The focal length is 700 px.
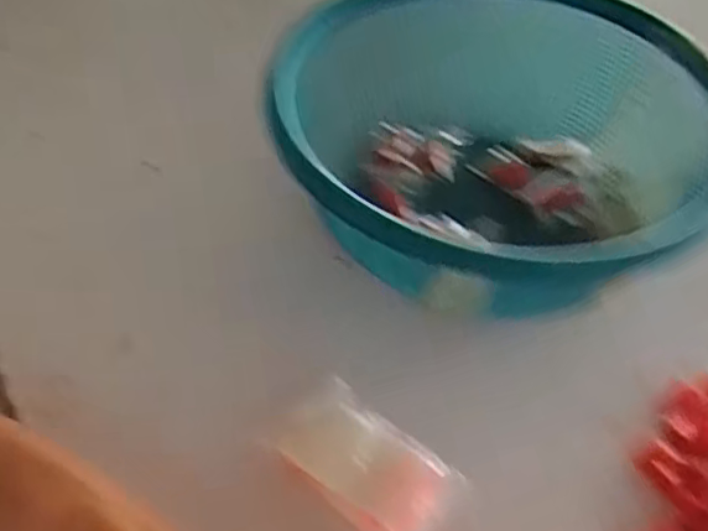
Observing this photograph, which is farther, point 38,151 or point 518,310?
point 38,151

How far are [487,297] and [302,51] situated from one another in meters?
0.217

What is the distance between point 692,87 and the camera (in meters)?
0.455

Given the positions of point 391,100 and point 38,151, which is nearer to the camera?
point 391,100

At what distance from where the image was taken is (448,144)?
0.548 meters

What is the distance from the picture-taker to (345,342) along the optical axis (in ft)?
1.874

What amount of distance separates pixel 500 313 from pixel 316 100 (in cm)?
20.6

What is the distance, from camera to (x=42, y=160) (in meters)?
1.135

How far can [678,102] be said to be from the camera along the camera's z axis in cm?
47.1

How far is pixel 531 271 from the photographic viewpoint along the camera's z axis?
0.355 metres

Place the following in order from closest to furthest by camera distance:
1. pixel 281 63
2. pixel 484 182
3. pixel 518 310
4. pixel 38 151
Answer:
pixel 518 310
pixel 281 63
pixel 484 182
pixel 38 151

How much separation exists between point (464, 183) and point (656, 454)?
0.233 m

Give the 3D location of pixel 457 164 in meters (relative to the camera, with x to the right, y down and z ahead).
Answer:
(0.080, -0.078, 0.539)

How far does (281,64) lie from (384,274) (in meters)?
0.164

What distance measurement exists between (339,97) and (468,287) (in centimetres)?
20.9

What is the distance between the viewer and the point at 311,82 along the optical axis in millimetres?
499

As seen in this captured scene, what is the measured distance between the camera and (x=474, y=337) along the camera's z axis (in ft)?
1.505

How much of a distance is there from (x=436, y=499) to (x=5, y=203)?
1.106 meters

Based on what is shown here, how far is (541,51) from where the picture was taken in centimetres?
56.9

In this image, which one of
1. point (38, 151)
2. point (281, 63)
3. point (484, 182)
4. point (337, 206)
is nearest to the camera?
point (337, 206)

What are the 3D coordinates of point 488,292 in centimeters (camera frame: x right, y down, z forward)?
(7.4, 1.5, 38.5)

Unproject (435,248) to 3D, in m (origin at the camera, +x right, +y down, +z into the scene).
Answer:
(0.040, -0.009, 0.348)

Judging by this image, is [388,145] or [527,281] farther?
[388,145]
